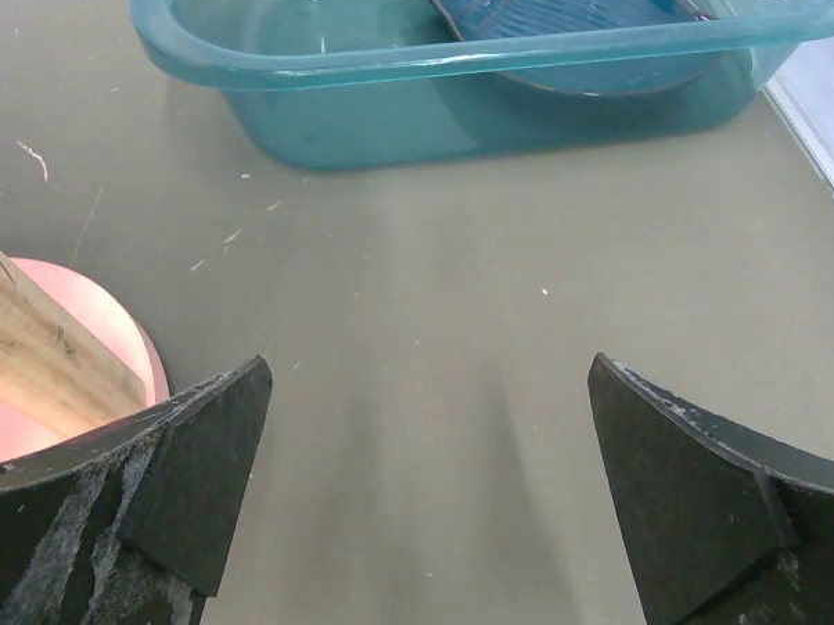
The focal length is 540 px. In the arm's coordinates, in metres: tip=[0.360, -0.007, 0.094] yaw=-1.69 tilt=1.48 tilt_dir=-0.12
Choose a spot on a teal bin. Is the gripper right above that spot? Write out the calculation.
Teal bin: pixel (485, 99)
Going straight down, the gripper lands at: (433, 464)
Gap right in the image ≈ 0.024 m
Gap up in the image ≈ 0.160 m
Image right, in the arm's axes = (cos(yaw), sin(yaw)) = (cos(-1.69), sin(-1.69)) = (-0.119, -0.993)
Image up, in the arm's axes = (-sin(yaw), cos(yaw)) = (0.993, -0.119)
Move = gap right * image right + gap up * image up = 0.024 * (-0.119, -0.993) + 0.160 * (0.993, -0.119) = (0.156, -0.043) m
Goal = tip + move = (0.360, -0.007) + (0.156, -0.043) = (0.516, -0.050) m
Distance to move = sqrt(0.156^2 + (-0.043)^2) = 0.162 m
Lined up (within 0.02 m)? 0.162 >= 0.02, so no
